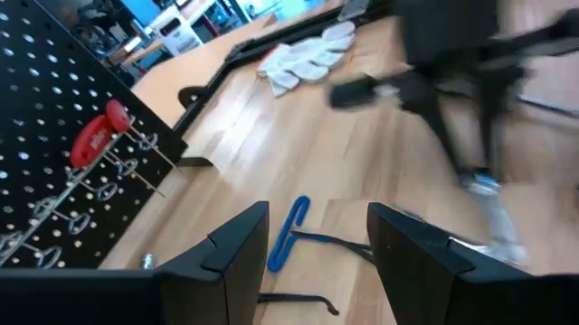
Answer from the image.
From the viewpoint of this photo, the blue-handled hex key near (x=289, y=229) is 28 cm away.
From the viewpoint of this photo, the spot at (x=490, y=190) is 21 cm away.
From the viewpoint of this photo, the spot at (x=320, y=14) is 56 cm away.
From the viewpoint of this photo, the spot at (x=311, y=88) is 44 cm away.
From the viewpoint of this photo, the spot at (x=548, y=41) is 17 cm away.
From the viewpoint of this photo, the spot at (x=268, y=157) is 38 cm away.
